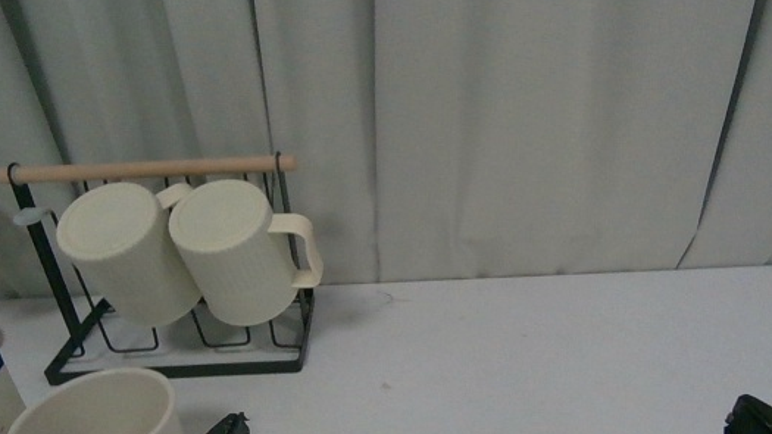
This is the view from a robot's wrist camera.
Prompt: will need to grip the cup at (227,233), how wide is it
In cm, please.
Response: 9.3 cm

